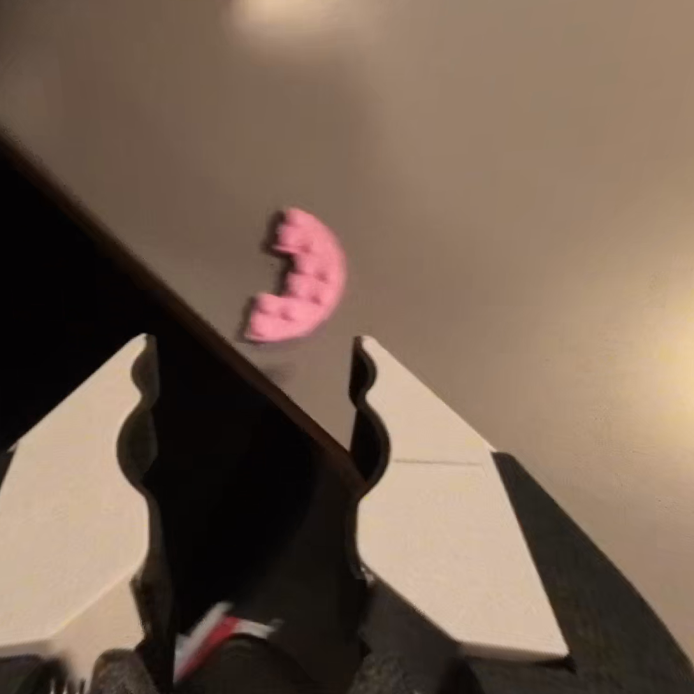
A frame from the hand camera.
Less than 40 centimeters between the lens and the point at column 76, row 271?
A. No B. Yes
B. Yes
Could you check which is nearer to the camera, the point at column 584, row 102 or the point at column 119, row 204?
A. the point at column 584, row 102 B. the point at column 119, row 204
B. the point at column 119, row 204
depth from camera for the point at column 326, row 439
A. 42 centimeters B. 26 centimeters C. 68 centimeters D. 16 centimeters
D. 16 centimeters
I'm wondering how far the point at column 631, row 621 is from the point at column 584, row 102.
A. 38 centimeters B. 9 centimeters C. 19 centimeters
C. 19 centimeters
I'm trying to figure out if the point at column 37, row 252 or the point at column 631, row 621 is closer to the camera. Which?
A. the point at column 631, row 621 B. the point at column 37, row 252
A. the point at column 631, row 621
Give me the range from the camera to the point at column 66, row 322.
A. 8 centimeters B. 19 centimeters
B. 19 centimeters
